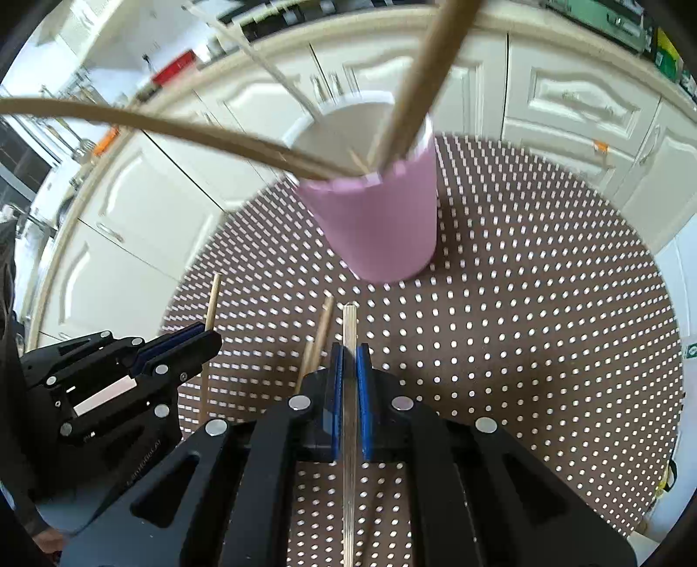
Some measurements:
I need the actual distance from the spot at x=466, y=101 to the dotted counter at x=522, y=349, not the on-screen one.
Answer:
54.4 cm
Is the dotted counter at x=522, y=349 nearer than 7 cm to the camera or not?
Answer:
No
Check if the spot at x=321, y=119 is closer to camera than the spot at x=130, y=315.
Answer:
Yes
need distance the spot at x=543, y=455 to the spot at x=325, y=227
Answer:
20.9 cm
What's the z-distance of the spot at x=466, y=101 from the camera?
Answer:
44.2 cm
